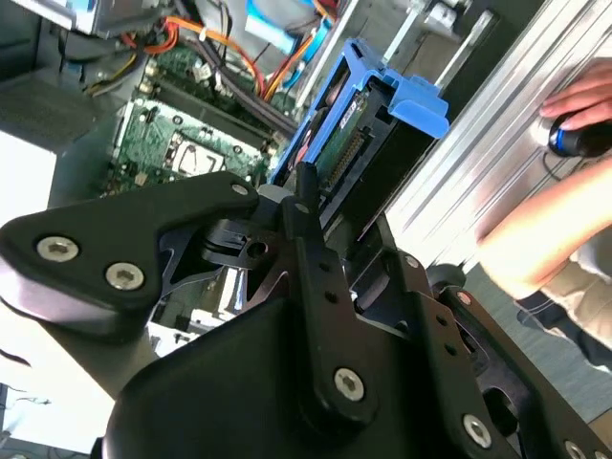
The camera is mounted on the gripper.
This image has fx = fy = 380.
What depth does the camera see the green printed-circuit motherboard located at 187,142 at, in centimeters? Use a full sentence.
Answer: Relative to the camera, the green printed-circuit motherboard located at 187,142 sits at a depth of 44.2 centimetres.
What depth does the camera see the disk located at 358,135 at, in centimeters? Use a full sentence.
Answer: Relative to the camera, the disk located at 358,135 sits at a depth of 13.1 centimetres.
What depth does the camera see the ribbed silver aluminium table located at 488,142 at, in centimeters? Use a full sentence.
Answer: Relative to the camera, the ribbed silver aluminium table located at 488,142 sits at a depth of 47.0 centimetres.
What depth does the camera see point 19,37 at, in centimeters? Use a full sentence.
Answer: Relative to the camera, point 19,37 sits at a depth of 36.2 centimetres.
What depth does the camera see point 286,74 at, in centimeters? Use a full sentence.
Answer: Relative to the camera, point 286,74 sits at a depth of 35.4 centimetres.
